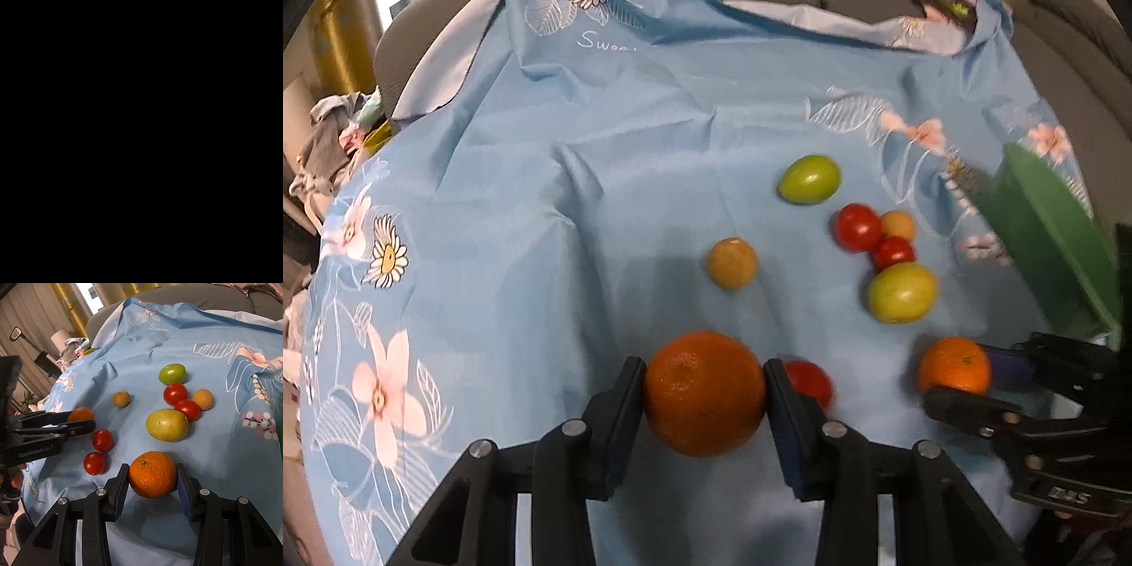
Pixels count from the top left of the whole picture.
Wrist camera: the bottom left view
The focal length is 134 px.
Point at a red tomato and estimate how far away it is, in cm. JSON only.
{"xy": [186, 409], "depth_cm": 14.2}
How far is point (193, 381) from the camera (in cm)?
18.8
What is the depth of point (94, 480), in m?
0.15
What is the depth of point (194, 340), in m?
0.27
